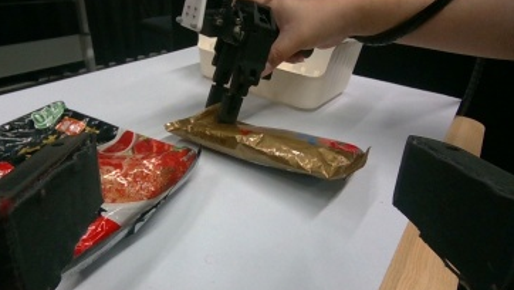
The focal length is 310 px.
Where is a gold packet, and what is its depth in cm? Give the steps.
Pixel: (284, 149)
Opposite edges: (184, 119), (356, 169)
Size in the image = √((356 - 184)² + (169 - 119)²) = 179 px
True size ≈ 17.9 cm
Distance = focal length × true size / size in the image = 310 × 17.9 / 179 = 31.0 cm
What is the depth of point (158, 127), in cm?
37.2
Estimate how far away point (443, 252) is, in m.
0.076
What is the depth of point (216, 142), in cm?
31.0
